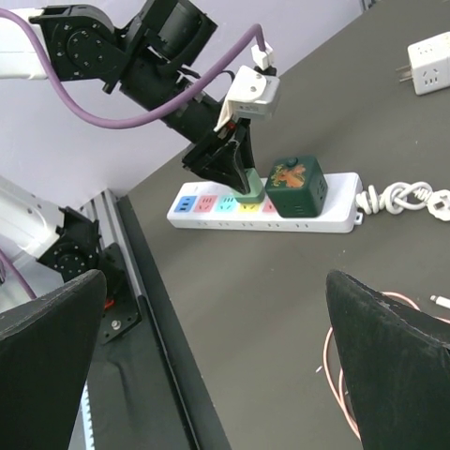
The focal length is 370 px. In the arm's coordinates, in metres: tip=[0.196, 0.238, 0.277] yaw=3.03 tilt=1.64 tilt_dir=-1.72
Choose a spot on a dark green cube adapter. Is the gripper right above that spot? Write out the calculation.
Dark green cube adapter: pixel (296, 185)
Spot straight below the gripper: (353, 440)
Offset right in the picture ≈ 0.015 m, after correcting for the viewing angle (in raw pixels, the point is left of the landing spot)
Offset up in the picture ≈ 0.243 m
Picture right, in the arm's axes = (cos(yaw), sin(yaw)) = (cos(3.03), sin(3.03)) = (-0.994, 0.111)
Picture up, in the arm's axes = (-sin(yaw), cos(yaw)) = (-0.111, -0.994)
Move = offset right × picture right + offset up × picture up = 0.015 × (-0.994, 0.111) + 0.243 × (-0.111, -0.994) = (-0.042, -0.240) m
Goal = tip + move = (0.196, 0.238) + (-0.042, -0.240) = (0.154, -0.002) m
Distance to move = √((-0.042)² + (-0.240)²) = 0.244 m
Lined up (within 0.02 m)? 0.244 ≥ 0.02, so no
